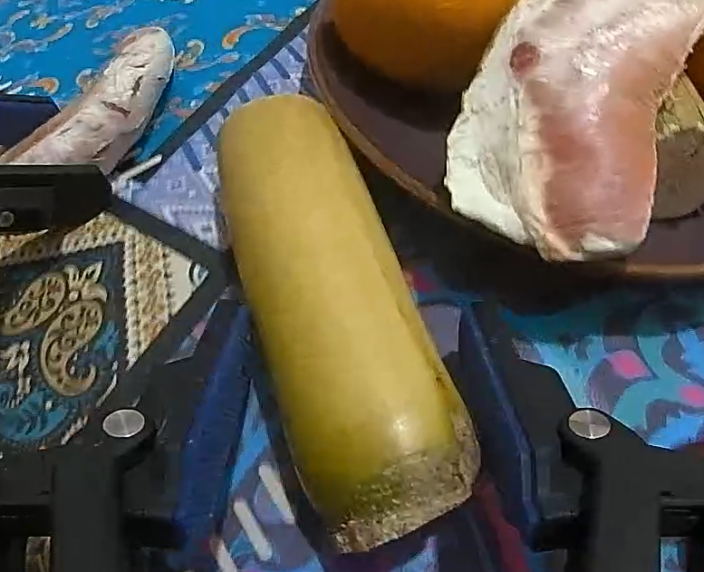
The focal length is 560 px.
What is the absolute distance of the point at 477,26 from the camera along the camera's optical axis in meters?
0.14

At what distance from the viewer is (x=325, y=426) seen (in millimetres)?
100

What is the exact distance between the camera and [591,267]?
0.12 metres

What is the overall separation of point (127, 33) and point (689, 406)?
0.827ft

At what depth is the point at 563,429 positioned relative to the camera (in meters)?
0.08

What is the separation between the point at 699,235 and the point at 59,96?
0.23 metres

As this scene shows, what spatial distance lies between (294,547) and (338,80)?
13.2 centimetres

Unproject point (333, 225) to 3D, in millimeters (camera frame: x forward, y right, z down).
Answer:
(120, -4, -13)

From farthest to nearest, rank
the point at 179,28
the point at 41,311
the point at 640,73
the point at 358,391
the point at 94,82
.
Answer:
1. the point at 179,28
2. the point at 94,82
3. the point at 41,311
4. the point at 640,73
5. the point at 358,391

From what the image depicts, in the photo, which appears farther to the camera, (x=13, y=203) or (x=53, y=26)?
(x=53, y=26)

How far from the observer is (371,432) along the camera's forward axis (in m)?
0.10

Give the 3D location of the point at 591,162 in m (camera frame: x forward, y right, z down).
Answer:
(0.118, 0.055, -0.026)

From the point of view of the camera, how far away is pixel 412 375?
0.10m

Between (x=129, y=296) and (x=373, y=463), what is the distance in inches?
3.43

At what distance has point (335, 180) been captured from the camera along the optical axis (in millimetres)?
127

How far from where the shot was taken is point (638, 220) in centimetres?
11.3

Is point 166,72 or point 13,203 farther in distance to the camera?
point 166,72

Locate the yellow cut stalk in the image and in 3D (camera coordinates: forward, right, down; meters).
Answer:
[339, 325], at (0.107, -0.002, 0.008)
